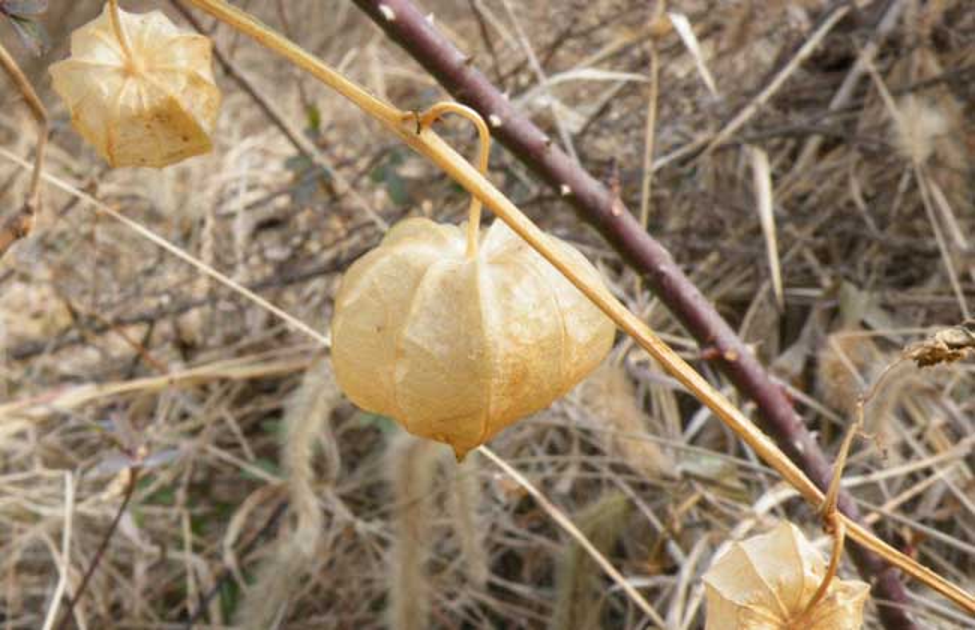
In this picture, how far from the camera is the dried lantern-shaped husk at pixel (464, 332)?
Options: 7.2 centimetres | 10.3 centimetres | 14.7 centimetres | 20.9 centimetres
20.9 centimetres
Could you estimate how far the spot at pixel (392, 321) is from the camera?
Options: 46.8 centimetres | 31.4 centimetres | 21.1 centimetres | 14.2 centimetres
21.1 centimetres
Straight-line distance, the dried lantern-shaped husk at pixel (464, 332) to the curved stem at pixel (480, 162)?
Options: 2.0 centimetres | 4.3 centimetres
2.0 centimetres
Range to the curved stem at pixel (480, 162)?
Options: 46.8 centimetres | 224.9 centimetres | 102.6 centimetres | 21.4 centimetres
21.4 centimetres
I want to know how far the spot at pixel (435, 320) is from the spot at pixel (389, 329). Give it in centimeters.
0.5 centimetres
